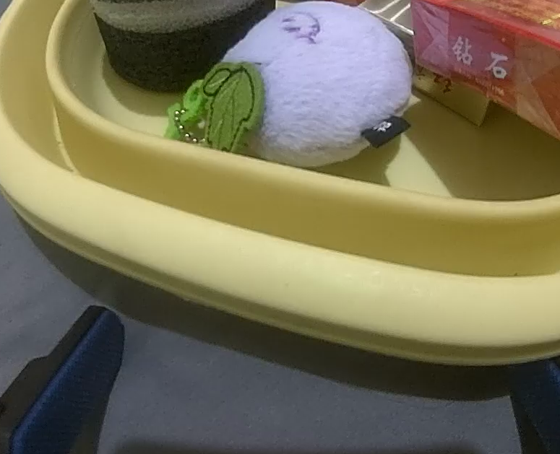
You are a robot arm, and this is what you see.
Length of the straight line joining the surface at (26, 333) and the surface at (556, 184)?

154 mm.

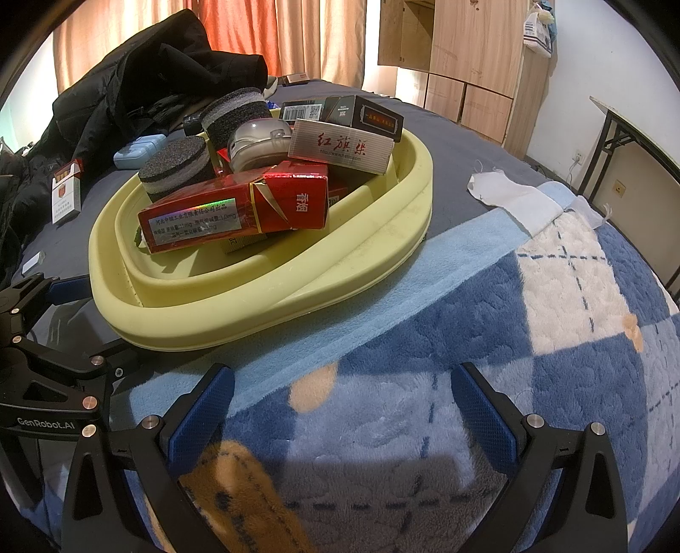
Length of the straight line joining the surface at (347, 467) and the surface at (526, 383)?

91 mm.

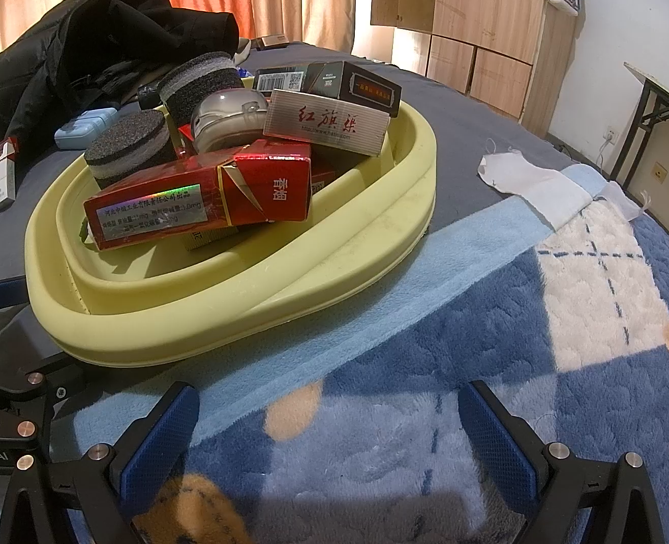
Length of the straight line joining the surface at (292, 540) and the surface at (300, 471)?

24 mm.

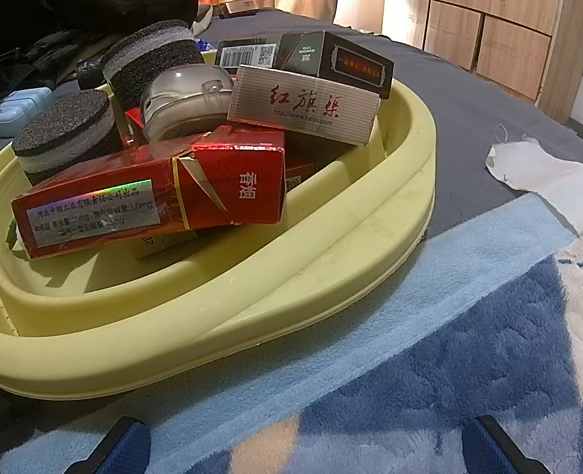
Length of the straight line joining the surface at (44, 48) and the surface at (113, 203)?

508 mm.

